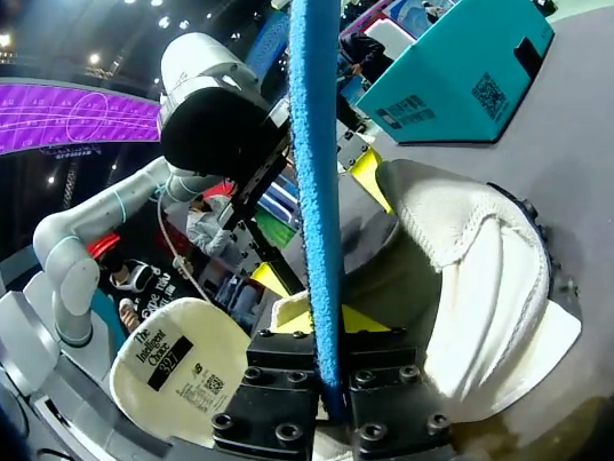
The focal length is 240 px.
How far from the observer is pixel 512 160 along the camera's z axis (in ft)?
0.530

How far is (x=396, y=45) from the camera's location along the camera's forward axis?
17.168 feet

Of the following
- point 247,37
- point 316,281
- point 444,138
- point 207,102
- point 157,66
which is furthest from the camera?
point 247,37

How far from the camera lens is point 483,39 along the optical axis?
0.500 ft

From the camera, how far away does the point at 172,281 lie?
124.5cm

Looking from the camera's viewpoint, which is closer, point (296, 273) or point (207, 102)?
point (207, 102)

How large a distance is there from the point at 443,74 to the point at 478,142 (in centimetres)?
10.7

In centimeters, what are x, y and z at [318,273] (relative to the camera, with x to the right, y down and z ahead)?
(0.3, 1.2, 6.6)

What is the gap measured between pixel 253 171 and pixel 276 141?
0.032m

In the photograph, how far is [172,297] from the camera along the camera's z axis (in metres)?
1.209

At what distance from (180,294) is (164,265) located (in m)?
0.201

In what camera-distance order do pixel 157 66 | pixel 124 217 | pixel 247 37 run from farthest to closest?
pixel 247 37 > pixel 157 66 > pixel 124 217

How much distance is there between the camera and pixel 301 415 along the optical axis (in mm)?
46

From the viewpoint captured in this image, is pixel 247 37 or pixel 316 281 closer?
pixel 316 281

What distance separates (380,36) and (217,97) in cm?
784.9

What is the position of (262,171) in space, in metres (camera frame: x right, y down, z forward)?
(-0.036, -0.047, 0.188)

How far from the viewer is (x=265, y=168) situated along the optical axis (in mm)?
187

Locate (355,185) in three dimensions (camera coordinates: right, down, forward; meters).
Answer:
(0.131, -0.123, 0.651)

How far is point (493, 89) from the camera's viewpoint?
0.570ft

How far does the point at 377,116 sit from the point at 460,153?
9.95 inches

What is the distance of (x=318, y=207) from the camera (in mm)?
62

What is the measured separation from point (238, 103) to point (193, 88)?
0.034 meters

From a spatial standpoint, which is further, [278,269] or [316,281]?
[278,269]
